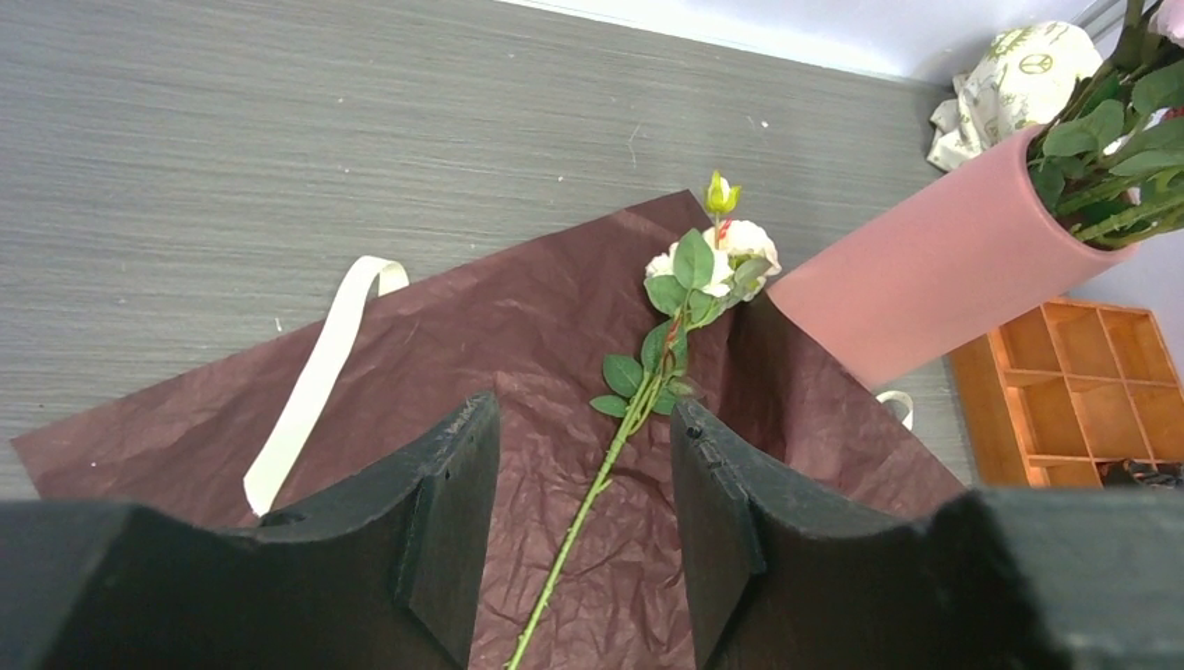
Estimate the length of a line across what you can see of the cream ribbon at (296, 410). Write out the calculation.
Physical size ≈ 19.0 cm
Edge pixels: (246, 493), (388, 261)
Size in pixels = sqrt((388 - 246)^2 + (493 - 261)^2) = 272 px
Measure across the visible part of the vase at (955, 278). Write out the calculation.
Physical size ≈ 9.6 cm
Edge pixels: (909, 198), (986, 331)
Size in pixels = sqrt((986 - 909)^2 + (331 - 198)^2) = 154 px
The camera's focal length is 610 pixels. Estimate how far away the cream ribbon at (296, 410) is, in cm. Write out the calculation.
Distance from the camera = focal length * physical size / size in pixels = 610 * 19.0 / 272 = 42.6 cm
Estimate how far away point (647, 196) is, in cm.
58.1
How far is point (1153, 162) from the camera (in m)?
0.276
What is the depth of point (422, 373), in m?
0.454
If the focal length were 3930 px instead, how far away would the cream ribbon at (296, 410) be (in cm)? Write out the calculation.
Distance from the camera = focal length * physical size / size in pixels = 3930 * 19.0 / 272 = 274.5 cm
